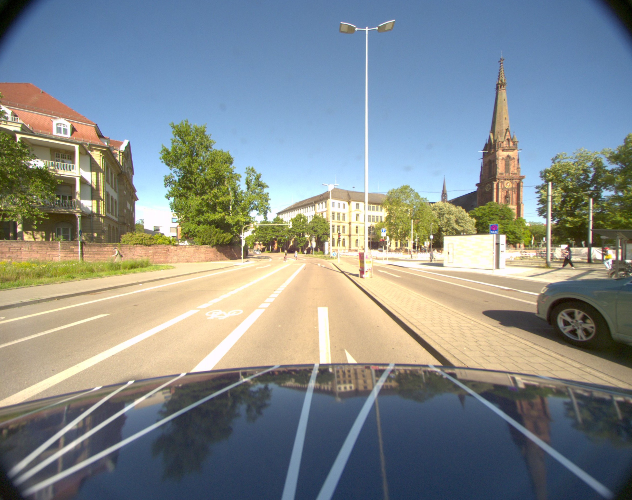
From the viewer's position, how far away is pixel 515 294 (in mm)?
8743

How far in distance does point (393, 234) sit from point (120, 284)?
7153cm

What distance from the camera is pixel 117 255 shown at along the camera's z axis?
2066cm

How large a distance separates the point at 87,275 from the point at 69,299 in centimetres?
636

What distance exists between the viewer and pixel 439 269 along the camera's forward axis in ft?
58.0

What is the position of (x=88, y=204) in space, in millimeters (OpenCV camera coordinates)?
(-30111, -6251, 29258)

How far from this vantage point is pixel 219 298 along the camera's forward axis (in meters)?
8.14

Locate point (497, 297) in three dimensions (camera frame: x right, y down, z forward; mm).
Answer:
(6496, 1609, 8019)

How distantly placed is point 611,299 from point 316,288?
7.87 meters

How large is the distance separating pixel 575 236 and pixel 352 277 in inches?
2215

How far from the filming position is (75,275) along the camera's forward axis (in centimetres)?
1279

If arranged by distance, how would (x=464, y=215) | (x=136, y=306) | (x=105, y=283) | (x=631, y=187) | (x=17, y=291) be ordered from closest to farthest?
(x=136, y=306)
(x=17, y=291)
(x=105, y=283)
(x=631, y=187)
(x=464, y=215)

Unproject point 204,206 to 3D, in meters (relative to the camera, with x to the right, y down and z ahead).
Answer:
(-16.15, -6.50, 31.70)

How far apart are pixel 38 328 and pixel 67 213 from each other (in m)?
31.6

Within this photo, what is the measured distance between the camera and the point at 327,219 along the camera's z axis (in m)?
70.5

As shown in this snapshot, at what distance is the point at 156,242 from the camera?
25.0 meters

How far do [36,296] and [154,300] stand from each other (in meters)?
4.78

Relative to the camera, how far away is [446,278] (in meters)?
13.4

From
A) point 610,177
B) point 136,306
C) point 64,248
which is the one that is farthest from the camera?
point 610,177

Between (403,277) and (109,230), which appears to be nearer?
(403,277)

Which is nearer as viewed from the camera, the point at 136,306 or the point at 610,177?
the point at 136,306

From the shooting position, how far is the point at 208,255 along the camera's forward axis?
100ft

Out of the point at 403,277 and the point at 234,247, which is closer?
the point at 403,277
